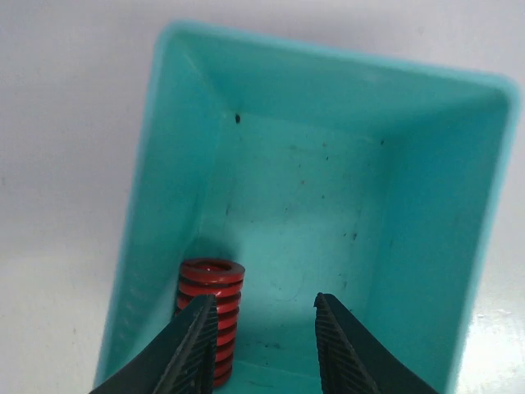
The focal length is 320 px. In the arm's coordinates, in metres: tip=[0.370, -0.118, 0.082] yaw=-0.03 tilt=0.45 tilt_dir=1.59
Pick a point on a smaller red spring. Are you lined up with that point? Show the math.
Smaller red spring: at (217, 277)
Spot straight below the gripper: (266, 268)
Offset right in the picture ≈ -0.020 m
Offset up in the picture ≈ 0.002 m
Picture right, in the arm's axes = (cos(yaw), sin(yaw)) = (cos(-0.03), sin(-0.03)) = (1.000, -0.030)
Picture up, in the arm's axes = (-sin(yaw), cos(yaw)) = (0.030, 1.000)
Move = offset right * picture right + offset up * picture up = -0.020 * (1.000, -0.030) + 0.002 * (0.030, 1.000) = (-0.020, 0.003) m
New position = tip + move = (0.370, -0.118) + (-0.020, 0.003) = (0.350, -0.115) m
Length of the move = sqrt((-0.020)^2 + 0.003^2) = 0.02022 m
Lined up (within 0.02 m)? 0.02022 >= 0.02, so no
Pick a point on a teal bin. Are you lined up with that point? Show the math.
Teal bin: at (336, 171)
Spot straight below the gripper: (266, 268)
Offset right in the picture ≈ 0.035 m
Offset up in the picture ≈ 0.047 m
Picture right, in the arm's axes = (cos(yaw), sin(yaw)) = (cos(-0.03), sin(-0.03)) = (1.000, -0.030)
Picture up, in the arm's axes = (-sin(yaw), cos(yaw)) = (0.030, 1.000)
Move = offset right * picture right + offset up * picture up = 0.035 * (1.000, -0.030) + 0.047 * (0.030, 1.000) = (0.036, 0.046) m
New position = tip + move = (0.370, -0.118) + (0.036, 0.046) = (0.406, -0.072) m
Length of the move = sqrt(0.036^2 + 0.046^2) = 0.058 m
Lined up (within 0.02 m)? 0.058 >= 0.02, so no
